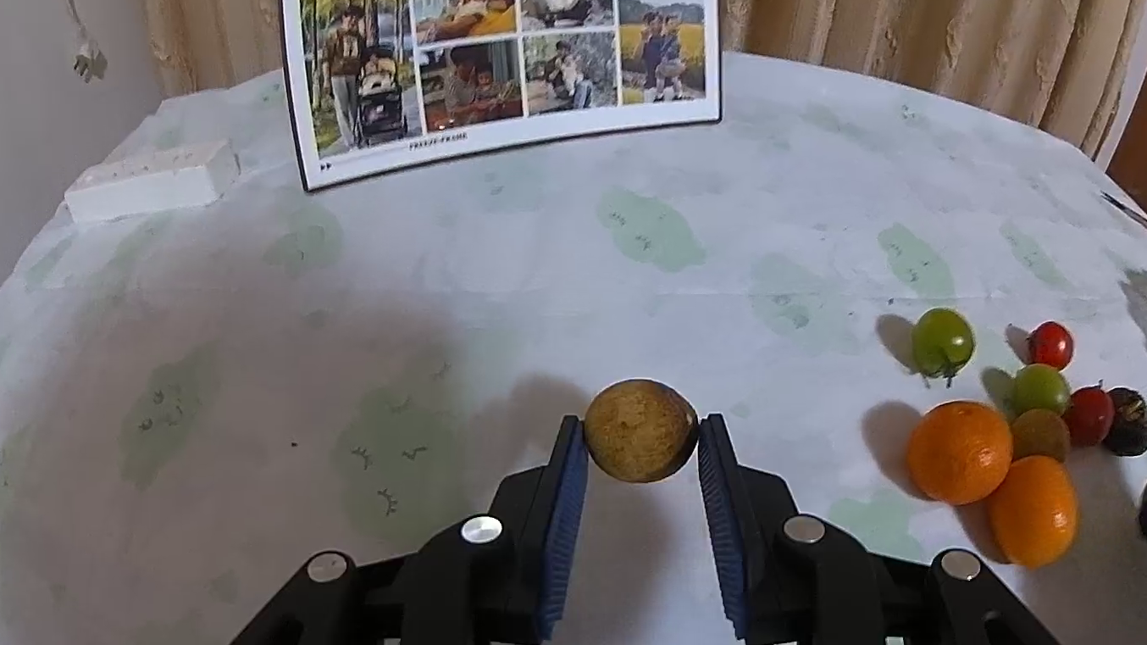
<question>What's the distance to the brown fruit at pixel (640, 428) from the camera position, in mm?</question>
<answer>about 109 mm</answer>
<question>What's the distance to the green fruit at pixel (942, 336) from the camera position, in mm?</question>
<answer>about 194 mm</answer>
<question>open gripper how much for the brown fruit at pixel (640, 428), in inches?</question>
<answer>about 1.0 in</answer>
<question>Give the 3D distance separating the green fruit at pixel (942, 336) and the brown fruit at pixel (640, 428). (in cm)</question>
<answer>about 15.4 cm</answer>
